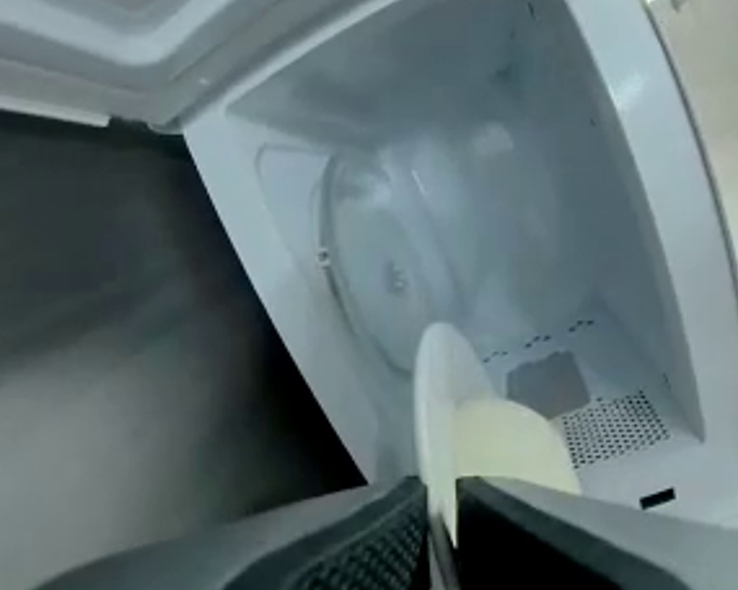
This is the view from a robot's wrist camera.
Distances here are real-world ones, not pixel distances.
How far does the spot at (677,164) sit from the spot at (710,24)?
It comes to 374.7 cm.
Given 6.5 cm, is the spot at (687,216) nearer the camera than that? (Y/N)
N
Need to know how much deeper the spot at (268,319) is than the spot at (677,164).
Something like 11.4 cm.
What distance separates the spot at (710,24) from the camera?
About 198.7 cm.
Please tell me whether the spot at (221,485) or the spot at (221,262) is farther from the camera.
It's the spot at (221,262).
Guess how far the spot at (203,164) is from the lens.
Looks like 21.1 cm.
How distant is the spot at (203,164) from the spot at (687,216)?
Somewhere around 25.1 cm.
